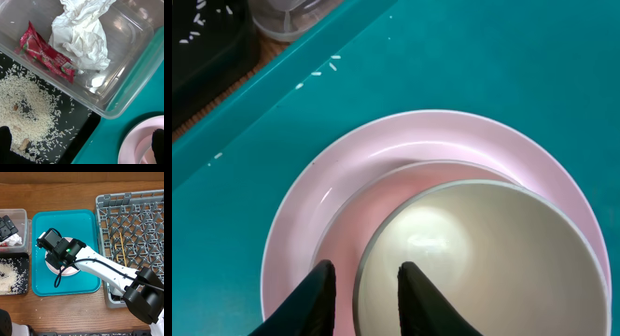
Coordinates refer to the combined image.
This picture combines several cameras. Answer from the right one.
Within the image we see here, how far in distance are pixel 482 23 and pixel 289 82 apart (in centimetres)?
12.8

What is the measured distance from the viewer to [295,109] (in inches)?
7.08

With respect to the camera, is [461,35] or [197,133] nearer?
[197,133]

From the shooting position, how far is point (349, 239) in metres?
0.17

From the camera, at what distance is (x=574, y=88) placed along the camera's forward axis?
20.3cm

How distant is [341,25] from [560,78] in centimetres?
14.2

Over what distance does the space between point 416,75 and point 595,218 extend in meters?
0.13

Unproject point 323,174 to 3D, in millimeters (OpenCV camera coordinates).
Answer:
(-40, 3, 163)

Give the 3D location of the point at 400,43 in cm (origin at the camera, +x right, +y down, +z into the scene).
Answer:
(0.2, -7.8, 19.1)

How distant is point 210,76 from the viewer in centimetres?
15.9

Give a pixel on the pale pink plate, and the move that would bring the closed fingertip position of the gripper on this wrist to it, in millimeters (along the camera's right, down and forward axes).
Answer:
(321, 195), offset (-32, -19, 74)

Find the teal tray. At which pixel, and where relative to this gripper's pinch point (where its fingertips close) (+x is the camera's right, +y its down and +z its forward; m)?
[490, 64], offset (0.069, -0.100, 0.103)

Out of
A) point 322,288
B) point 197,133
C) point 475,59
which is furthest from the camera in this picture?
point 475,59

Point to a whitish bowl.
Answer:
(499, 261)

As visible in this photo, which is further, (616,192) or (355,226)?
(616,192)

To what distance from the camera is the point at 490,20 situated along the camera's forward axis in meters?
0.20

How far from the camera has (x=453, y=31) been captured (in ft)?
0.64

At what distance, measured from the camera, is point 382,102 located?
7.34 inches

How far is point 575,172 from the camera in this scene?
19.8 cm

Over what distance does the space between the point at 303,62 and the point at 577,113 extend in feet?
0.57
